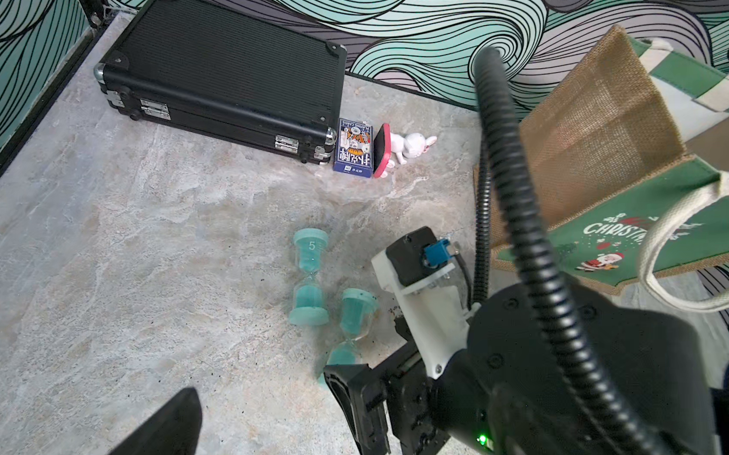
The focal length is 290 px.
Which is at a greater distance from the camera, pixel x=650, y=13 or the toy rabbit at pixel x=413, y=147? pixel x=650, y=13
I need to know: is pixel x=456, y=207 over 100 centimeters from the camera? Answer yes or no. no
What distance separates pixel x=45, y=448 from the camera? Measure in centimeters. around 21.9 centimeters
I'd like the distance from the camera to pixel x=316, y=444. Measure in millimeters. around 283 millimeters
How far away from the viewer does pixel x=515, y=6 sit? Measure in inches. around 20.6 inches
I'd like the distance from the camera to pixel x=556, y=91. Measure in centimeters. around 39.9 centimeters
